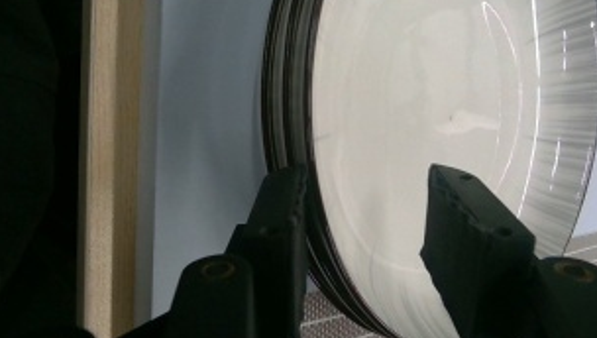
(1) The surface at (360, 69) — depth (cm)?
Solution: 15.8 centimeters
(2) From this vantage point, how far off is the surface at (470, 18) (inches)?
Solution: 7.5 inches
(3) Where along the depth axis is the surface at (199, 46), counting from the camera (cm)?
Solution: 13.4 centimeters
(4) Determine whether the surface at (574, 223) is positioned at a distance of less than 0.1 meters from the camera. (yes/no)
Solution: no
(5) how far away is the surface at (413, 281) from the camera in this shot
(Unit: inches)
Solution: 7.0 inches
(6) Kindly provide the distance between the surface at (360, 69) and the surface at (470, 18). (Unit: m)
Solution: 0.072 meters
